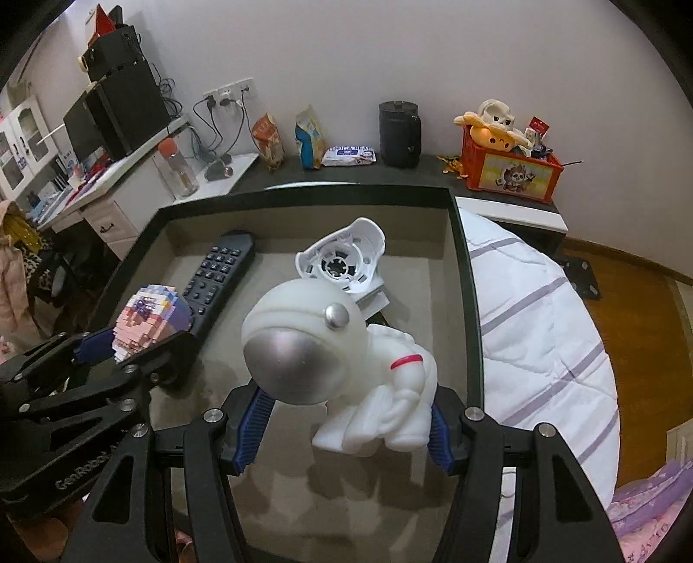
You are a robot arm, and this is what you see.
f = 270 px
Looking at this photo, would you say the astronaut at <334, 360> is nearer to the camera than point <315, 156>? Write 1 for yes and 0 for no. 1
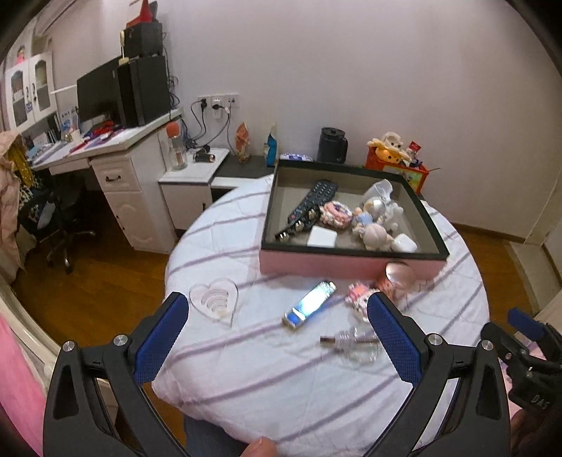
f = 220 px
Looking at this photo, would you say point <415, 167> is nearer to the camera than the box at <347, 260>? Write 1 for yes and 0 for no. 0
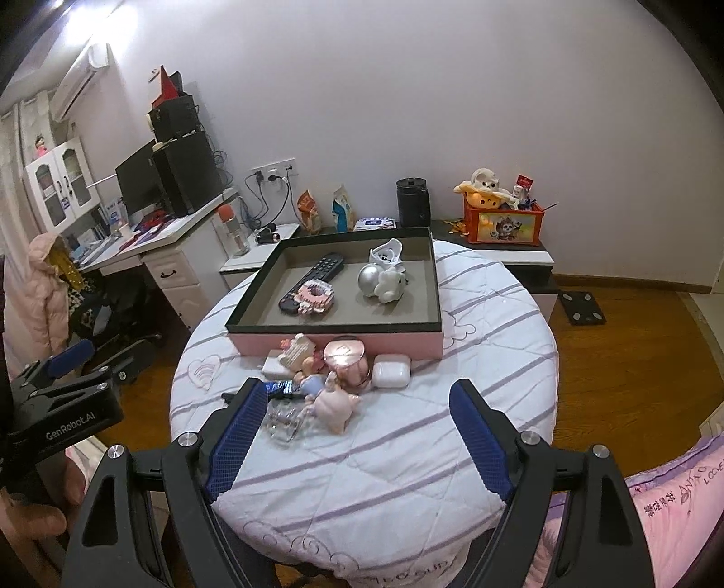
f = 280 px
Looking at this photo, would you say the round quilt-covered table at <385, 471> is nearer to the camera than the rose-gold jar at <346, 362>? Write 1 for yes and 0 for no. 1
